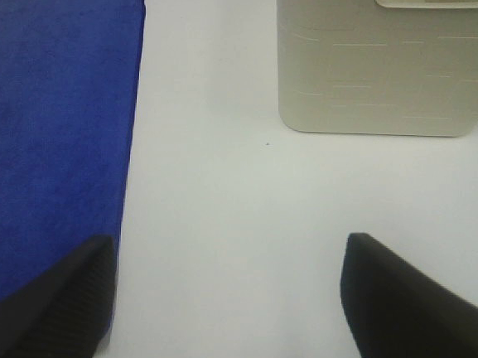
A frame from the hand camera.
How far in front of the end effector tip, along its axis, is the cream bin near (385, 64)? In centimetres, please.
The cream bin near (385, 64) is 28.4 cm ahead.

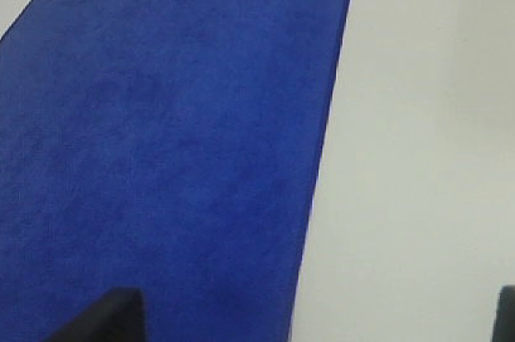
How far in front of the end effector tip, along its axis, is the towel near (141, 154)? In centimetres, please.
The towel near (141, 154) is 37.5 cm ahead.

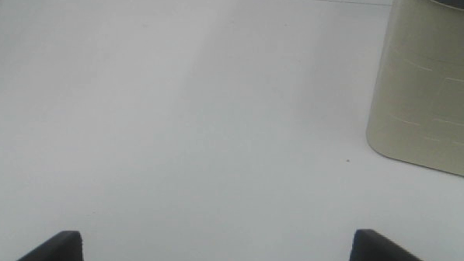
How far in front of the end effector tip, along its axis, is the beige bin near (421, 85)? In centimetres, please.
The beige bin near (421, 85) is 25.6 cm ahead.

